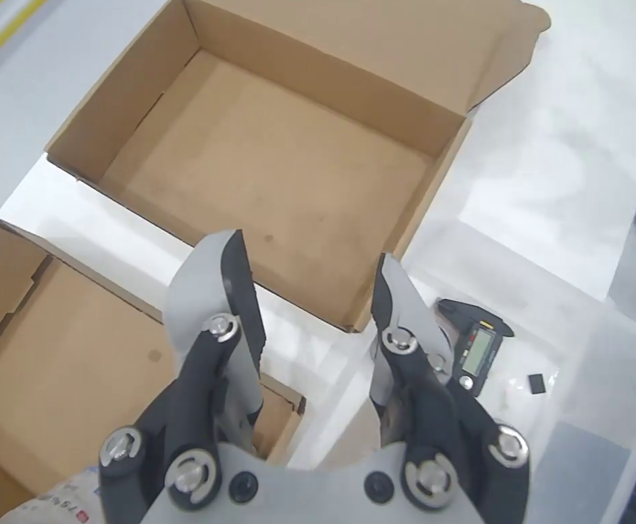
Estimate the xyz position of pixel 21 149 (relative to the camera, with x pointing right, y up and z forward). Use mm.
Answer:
(-1250, 476, 1265)

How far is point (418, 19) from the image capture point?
0.34 m

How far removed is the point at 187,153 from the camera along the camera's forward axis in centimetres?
34.2

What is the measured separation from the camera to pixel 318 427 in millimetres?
284

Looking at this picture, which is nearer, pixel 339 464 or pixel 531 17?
pixel 339 464

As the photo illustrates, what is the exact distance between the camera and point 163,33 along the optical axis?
31.8cm

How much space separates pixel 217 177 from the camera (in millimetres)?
336

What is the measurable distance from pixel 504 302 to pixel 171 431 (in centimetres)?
31.8

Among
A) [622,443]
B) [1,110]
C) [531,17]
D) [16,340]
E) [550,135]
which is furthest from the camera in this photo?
[1,110]

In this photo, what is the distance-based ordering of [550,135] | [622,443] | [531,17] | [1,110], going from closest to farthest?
[622,443] < [550,135] < [531,17] < [1,110]

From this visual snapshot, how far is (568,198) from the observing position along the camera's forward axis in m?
0.33

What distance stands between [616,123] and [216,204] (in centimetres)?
45.7

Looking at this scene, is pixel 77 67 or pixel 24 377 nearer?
pixel 24 377

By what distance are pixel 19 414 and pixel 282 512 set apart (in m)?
0.37

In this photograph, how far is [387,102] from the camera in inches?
12.05

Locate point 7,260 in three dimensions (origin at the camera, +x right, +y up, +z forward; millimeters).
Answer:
(-287, 1, 279)

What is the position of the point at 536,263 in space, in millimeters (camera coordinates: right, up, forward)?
(215, -1, 317)

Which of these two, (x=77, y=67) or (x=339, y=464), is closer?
(x=339, y=464)

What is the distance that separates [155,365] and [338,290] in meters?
0.18

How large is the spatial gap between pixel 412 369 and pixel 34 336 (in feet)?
1.23

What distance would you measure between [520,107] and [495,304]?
225mm

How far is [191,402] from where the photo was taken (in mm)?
75

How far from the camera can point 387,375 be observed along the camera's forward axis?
92 millimetres
